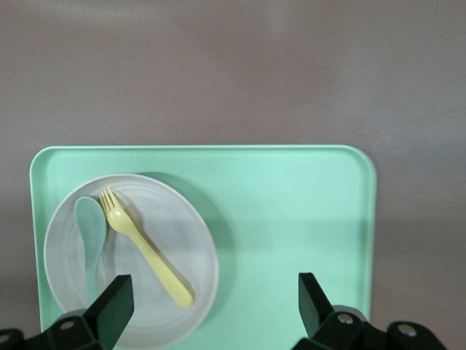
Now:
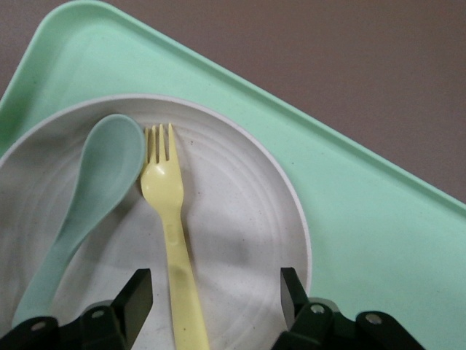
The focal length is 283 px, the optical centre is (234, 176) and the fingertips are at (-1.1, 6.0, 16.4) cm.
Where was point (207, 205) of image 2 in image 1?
[149, 217]
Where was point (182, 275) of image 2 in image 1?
[155, 261]
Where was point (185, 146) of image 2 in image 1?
[122, 194]
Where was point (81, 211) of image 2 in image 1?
[90, 252]
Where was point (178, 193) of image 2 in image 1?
[129, 220]
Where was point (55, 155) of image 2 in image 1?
[67, 230]
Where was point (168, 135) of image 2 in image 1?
[109, 194]
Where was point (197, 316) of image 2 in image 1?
[171, 277]
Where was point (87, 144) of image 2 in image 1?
[76, 218]
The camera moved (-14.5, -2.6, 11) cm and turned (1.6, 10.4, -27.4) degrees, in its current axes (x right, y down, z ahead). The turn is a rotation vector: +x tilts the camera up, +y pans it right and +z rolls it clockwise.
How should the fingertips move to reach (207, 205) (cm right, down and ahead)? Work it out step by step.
In image 1: (149, 217)
Lens distortion: small
Corrected for the turn = (149, 217) rotated by (-1.6, -10.4, 27.4) degrees = (78, 168)
Shift in x = 78 - 207 = -129 px
Pixels from centre = 78 - 234 = -156 px
Depth = (focal length × move right - pixels from centre × move ahead) / shift = (283 × (-14.5) - (-156) × 11) / (-129) = (-4103.5 - (-1716)) / (-129) = -2387.5 / (-129) = 18.5 cm
Right of the camera = (x - centre x) × depth / focal length = (207 - 234) × 18.5 / 283 = -1.8 cm
Down from the camera = (y - centre y) × depth / focal length = (205 - 176) × 18.5 / 283 = 1.9 cm
Offset = (right, down, depth) - fingertips = (-1.8, 1.9, 18.5) - (-1.1, 6.0, 16.4) = (-0.7, -4.1, 2.1) cm
Is that point where the fingertips would close? no
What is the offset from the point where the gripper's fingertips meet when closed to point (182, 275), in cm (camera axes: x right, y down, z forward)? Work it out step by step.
In image 1: (155, 261)
Lens distortion: small
Corrected for the turn = (155, 261) rotated by (-1.6, -10.4, 27.4) degrees = (61, 214)
Shift in x = 61 - 182 = -121 px
Pixels from centre = 61 - 234 = -173 px
Depth = (focal length × move right - pixels from centre × move ahead) / shift = (283 × (-14.5) - (-173) × 11) / (-121) = (-4103.5 - (-1903)) / (-121) = -2200.5 / (-121) = 18.2 cm
Right of the camera = (x - centre x) × depth / focal length = (182 - 234) × 18.2 / 283 = -3.3 cm
Down from the camera = (y - centre y) × depth / focal length = (275 - 176) × 18.2 / 283 = 6.4 cm
Offset = (right, down, depth) - fingertips = (-3.3, 6.4, 18.2) - (-1.1, 6.0, 16.4) = (-2.2, 0.4, 1.8) cm
Is that point where the fingertips would close? no
